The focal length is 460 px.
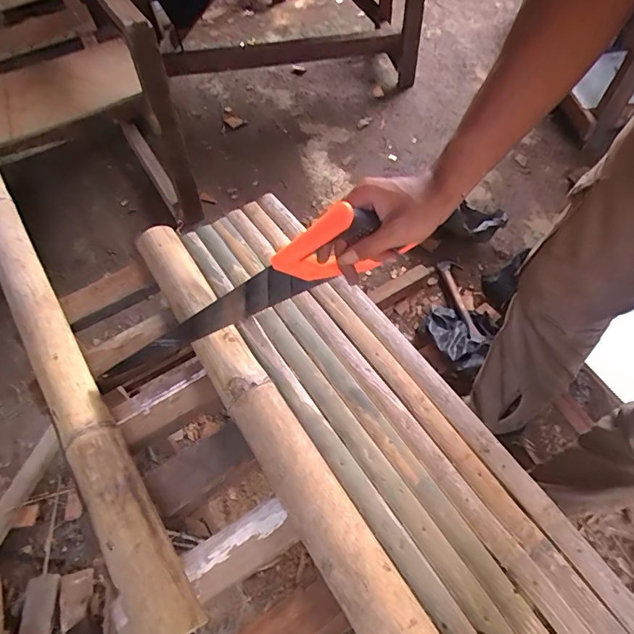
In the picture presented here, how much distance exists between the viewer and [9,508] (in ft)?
2.834

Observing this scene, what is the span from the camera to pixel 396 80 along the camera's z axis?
1734mm

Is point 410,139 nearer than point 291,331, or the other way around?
point 291,331

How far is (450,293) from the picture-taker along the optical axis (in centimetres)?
120.7

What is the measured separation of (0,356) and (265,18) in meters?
1.726

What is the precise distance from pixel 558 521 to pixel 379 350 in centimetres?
28.8

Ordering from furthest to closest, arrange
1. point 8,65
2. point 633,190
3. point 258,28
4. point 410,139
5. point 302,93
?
point 258,28, point 302,93, point 410,139, point 8,65, point 633,190

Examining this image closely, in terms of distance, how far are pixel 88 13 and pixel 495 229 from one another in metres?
1.271

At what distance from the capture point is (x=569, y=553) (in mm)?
496

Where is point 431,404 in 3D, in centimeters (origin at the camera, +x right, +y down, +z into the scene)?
(14.7, 11.2, 59.0)

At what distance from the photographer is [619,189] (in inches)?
20.74

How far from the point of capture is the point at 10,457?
1.083m

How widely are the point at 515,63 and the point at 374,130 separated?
4.007ft

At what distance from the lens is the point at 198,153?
1.458m

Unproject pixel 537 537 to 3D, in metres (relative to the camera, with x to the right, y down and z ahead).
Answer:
(0.244, 0.244, 0.507)

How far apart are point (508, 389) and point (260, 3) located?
6.625 feet

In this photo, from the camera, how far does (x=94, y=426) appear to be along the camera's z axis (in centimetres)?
55.8

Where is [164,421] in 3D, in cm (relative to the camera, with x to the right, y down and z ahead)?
(-20.3, 13.8, 61.0)

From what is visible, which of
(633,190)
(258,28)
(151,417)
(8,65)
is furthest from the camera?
(258,28)

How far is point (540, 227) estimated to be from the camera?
1355 millimetres

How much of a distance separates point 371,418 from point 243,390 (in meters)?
0.166

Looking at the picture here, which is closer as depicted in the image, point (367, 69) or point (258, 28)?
point (367, 69)

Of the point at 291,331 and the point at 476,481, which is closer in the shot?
the point at 476,481
